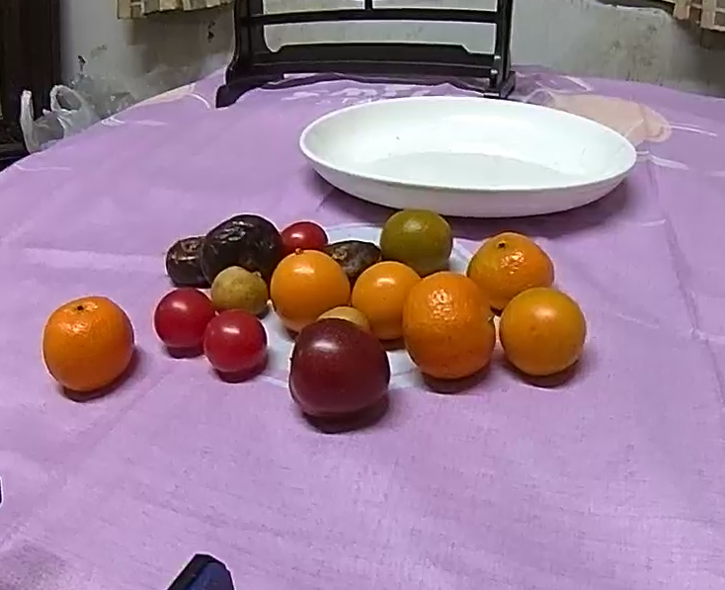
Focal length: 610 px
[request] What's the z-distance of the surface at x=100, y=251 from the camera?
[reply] 39.1 cm
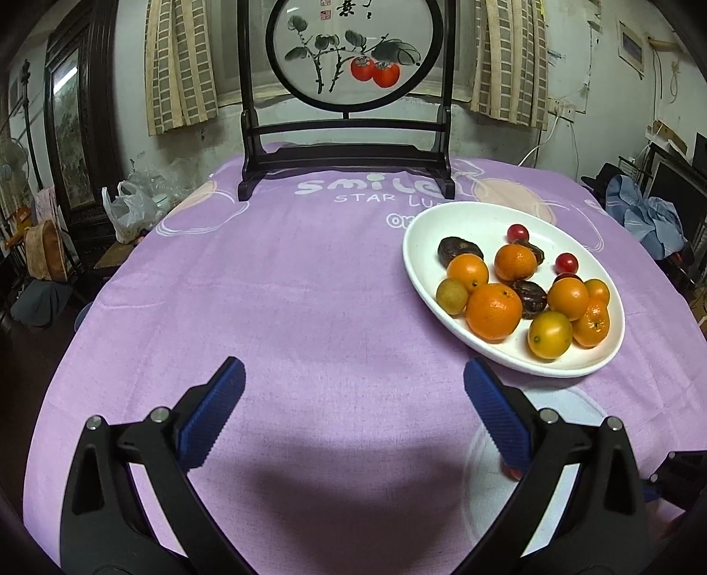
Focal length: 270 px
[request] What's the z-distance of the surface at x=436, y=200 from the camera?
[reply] 39.2 cm
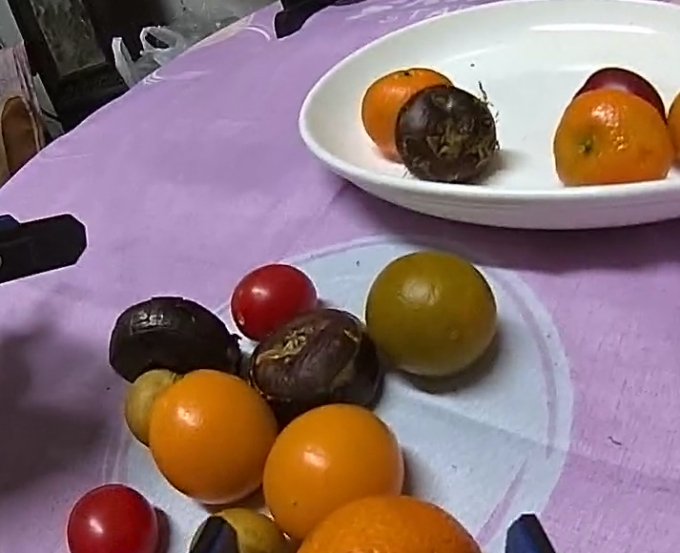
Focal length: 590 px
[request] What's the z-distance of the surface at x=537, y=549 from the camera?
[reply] 9.2 cm
